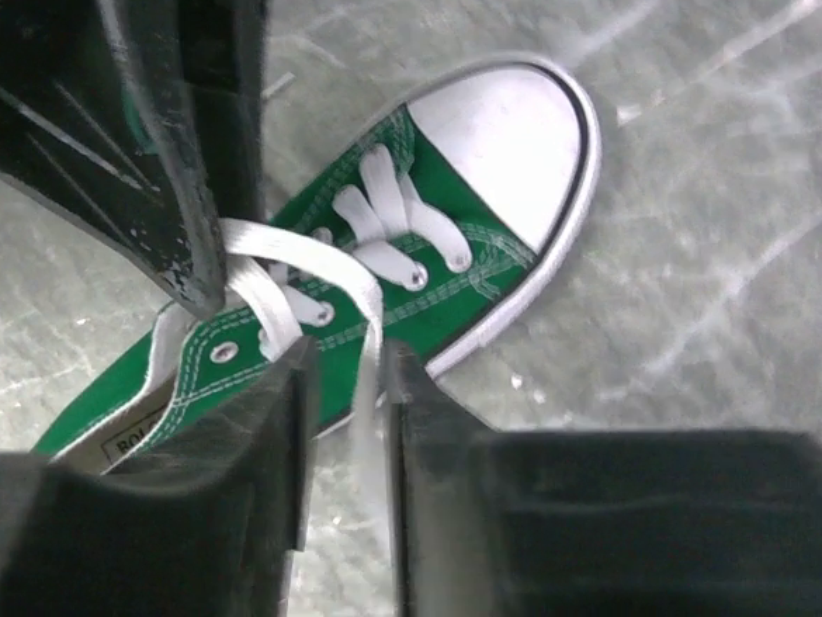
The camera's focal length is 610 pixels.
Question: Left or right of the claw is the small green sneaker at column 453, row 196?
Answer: right

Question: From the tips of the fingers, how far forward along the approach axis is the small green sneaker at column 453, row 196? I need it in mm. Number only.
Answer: 77

